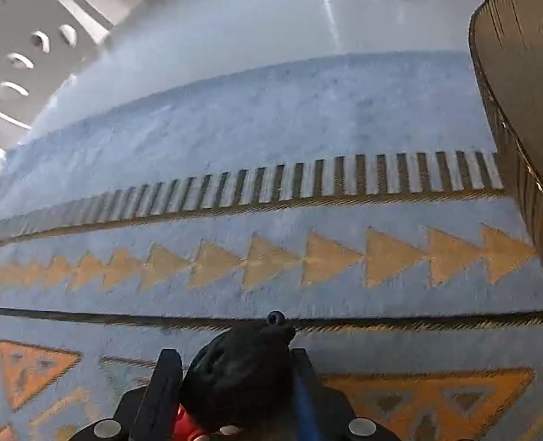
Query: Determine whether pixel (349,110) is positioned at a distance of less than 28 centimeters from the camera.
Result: yes
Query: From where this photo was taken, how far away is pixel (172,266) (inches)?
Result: The depth is 6.5 inches.
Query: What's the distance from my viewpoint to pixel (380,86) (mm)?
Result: That's 206 millimeters.
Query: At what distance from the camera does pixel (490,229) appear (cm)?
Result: Maybe 13.4 centimeters.
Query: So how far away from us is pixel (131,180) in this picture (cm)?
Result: Around 21.4 centimeters.
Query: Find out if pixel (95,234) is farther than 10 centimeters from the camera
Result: yes
